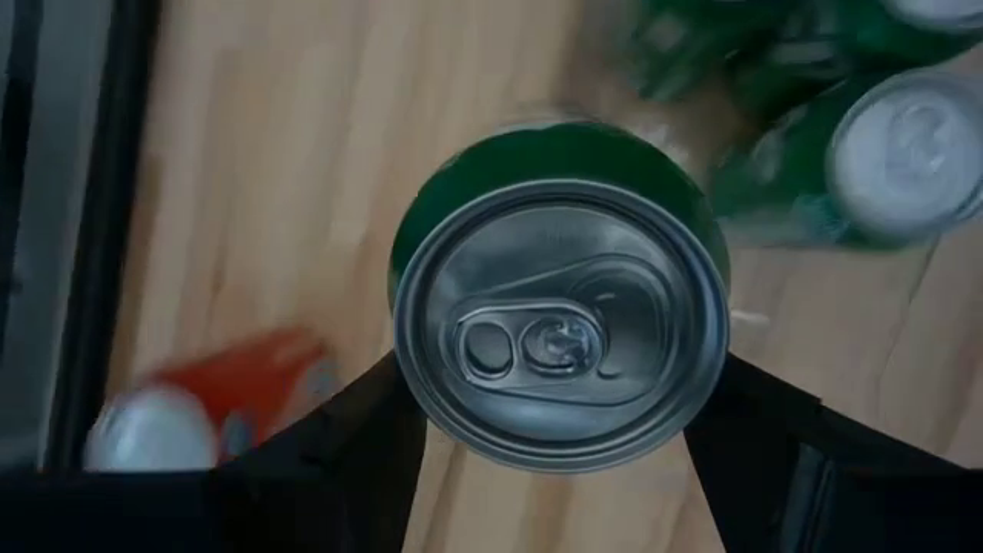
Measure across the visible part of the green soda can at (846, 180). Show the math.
Physical size: about 5.8 cm
Edge pixels: (846, 82), (846, 245)
Size in the image = 245 - 82 = 163 px
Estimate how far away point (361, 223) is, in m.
0.312
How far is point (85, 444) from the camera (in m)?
0.330
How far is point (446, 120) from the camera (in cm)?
30.2
